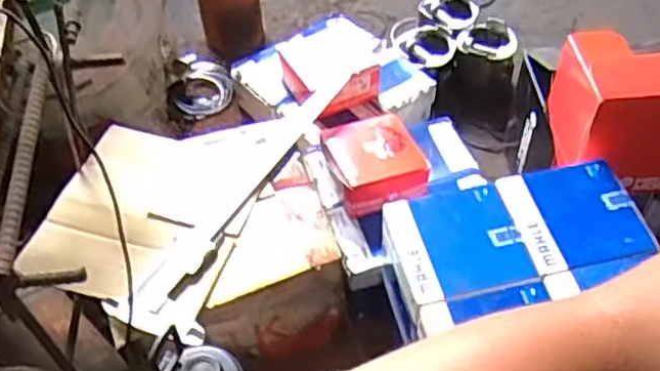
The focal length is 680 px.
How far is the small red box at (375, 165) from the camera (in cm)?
82.6
